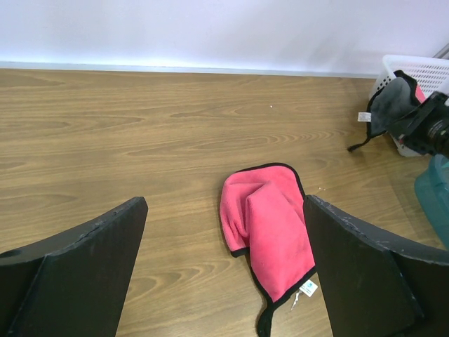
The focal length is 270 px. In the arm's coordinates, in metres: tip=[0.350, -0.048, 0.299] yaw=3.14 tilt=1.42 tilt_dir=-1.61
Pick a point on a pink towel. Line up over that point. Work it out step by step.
Pink towel: pixel (262, 196)
Going straight down, the gripper lands at: (176, 278)
Offset right in the image ≈ 0.122 m
Offset up in the image ≈ 0.118 m
Image right, in the arm's axes = (cos(yaw), sin(yaw)) = (cos(3.14), sin(3.14)) = (-1.000, 0.002)
Image up, in the arm's axes = (-sin(yaw), cos(yaw)) = (-0.002, -1.000)
Move = offset right × image right + offset up × image up = 0.122 × (-1.000, 0.002) + 0.118 × (-0.002, -1.000) = (-0.122, -0.118) m
New position = tip + move = (0.350, -0.048) + (-0.122, -0.118) = (0.228, -0.166) m
Length of the move = √((-0.122)² + (-0.118)²) = 0.170 m
Lined up already (within 0.02 m)? 0.170 ≥ 0.02, so no
